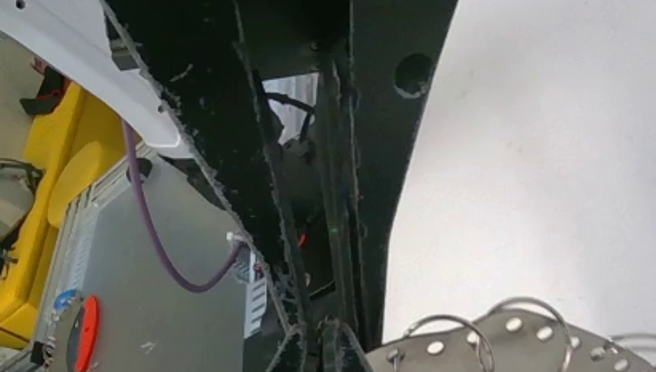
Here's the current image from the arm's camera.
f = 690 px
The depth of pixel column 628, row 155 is 16.6 inches.
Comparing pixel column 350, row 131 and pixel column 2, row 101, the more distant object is pixel column 2, row 101.
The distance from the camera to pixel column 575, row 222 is 16.6 inches.
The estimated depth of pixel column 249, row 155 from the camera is 5.3 inches.
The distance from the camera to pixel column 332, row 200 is 5.8 inches.
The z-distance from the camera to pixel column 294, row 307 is 6.2 inches.
